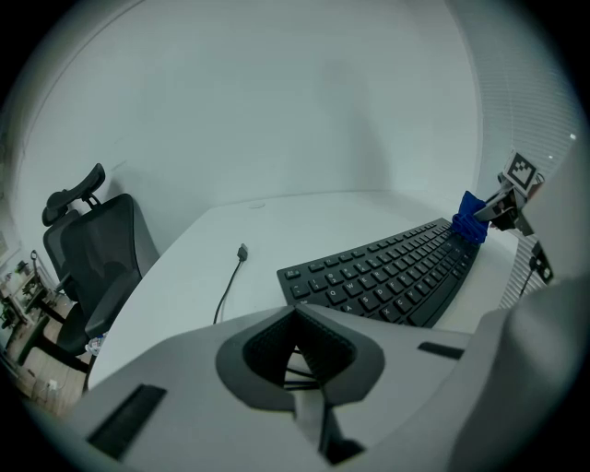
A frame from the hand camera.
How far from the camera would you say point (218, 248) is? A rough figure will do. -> 246 millimeters
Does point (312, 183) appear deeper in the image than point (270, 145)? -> Yes
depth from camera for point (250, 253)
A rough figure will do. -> 225 millimeters
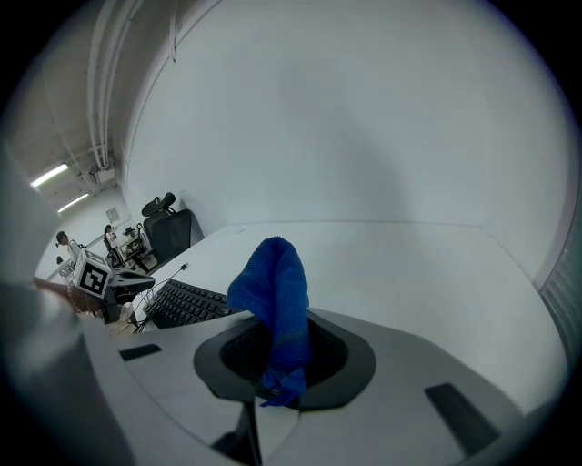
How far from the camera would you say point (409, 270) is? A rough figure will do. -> 217 millimeters
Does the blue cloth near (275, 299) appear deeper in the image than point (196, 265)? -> No
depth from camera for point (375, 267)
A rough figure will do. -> 256 millimeters
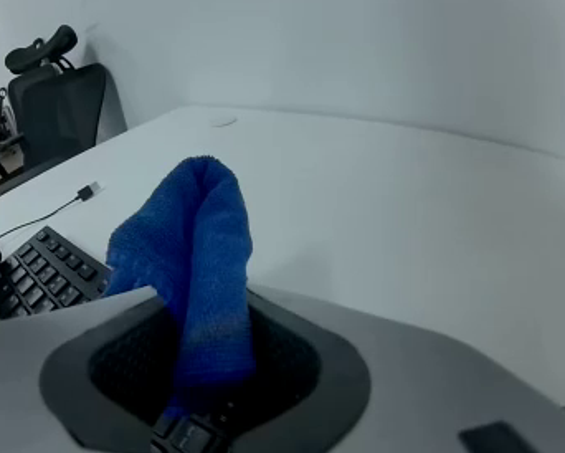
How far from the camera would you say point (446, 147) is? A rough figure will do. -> 328 millimeters
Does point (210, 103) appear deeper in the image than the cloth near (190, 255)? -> Yes
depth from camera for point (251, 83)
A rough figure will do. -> 459 millimeters
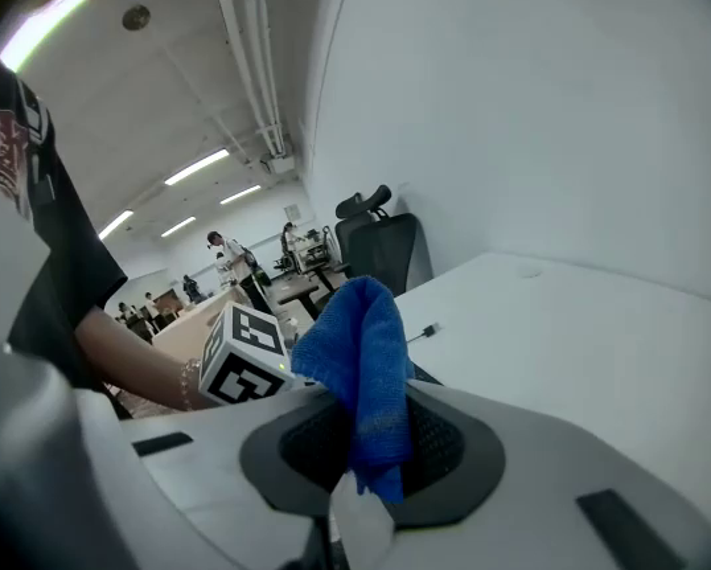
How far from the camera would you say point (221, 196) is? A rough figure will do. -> 4295 millimeters
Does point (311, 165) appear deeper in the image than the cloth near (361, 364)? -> Yes
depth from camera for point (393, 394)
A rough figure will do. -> 84 millimeters
